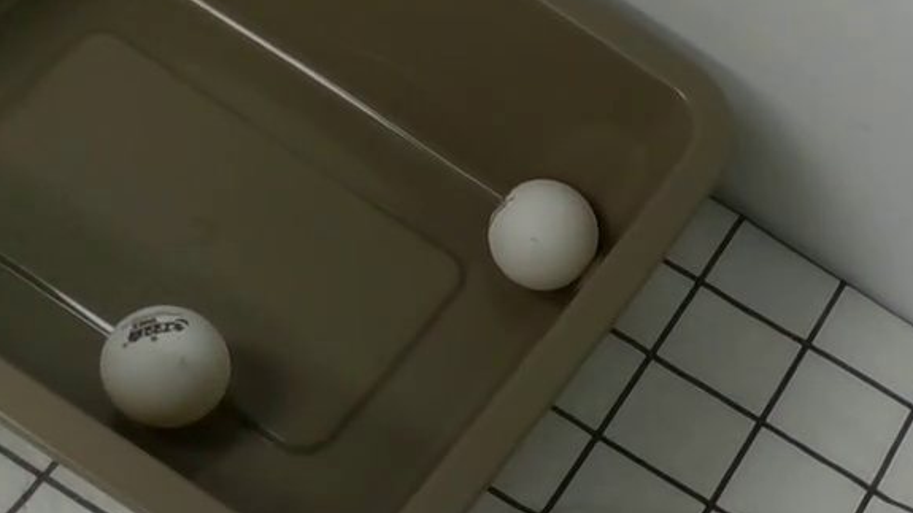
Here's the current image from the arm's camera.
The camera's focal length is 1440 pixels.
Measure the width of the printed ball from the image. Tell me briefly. Roughly 4.1 cm.
